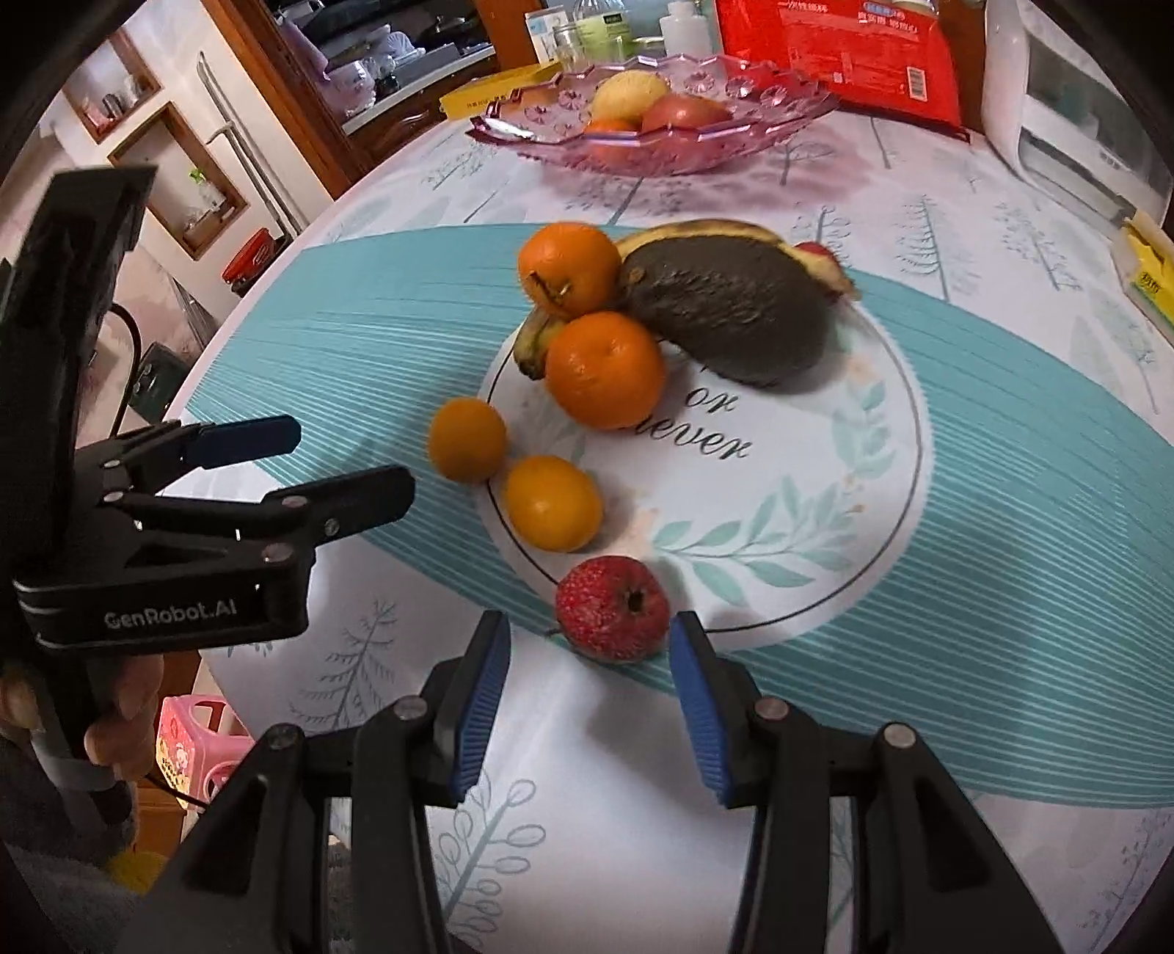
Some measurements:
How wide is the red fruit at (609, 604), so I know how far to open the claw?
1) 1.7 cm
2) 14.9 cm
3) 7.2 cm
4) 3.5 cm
4)
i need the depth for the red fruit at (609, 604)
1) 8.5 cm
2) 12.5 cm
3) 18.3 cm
2)
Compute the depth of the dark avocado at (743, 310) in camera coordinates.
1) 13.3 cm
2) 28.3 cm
1)
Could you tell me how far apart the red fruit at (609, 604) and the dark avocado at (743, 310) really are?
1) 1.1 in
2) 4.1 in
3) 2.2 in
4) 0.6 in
2)
